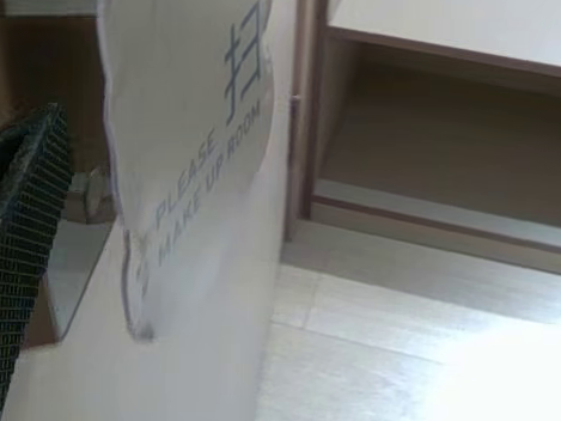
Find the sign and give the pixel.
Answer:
[183, 23]

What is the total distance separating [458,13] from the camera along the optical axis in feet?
4.128

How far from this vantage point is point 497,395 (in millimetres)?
1188

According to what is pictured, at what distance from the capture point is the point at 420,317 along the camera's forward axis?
129.2 centimetres

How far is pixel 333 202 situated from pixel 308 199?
0.046 metres

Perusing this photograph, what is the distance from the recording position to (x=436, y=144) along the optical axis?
151.7 cm

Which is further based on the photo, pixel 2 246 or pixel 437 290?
pixel 437 290

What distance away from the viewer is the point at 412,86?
1.649m

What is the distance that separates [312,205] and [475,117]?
42.0cm

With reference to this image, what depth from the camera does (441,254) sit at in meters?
1.391

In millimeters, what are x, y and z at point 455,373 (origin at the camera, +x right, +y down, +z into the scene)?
(272, 252, 1213)

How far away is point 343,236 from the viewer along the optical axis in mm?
1412

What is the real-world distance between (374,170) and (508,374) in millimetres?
447

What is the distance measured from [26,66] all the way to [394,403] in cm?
109.5

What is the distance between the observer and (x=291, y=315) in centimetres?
128.6

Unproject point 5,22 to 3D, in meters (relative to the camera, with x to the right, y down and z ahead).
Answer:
(-0.048, -0.033, 0.136)
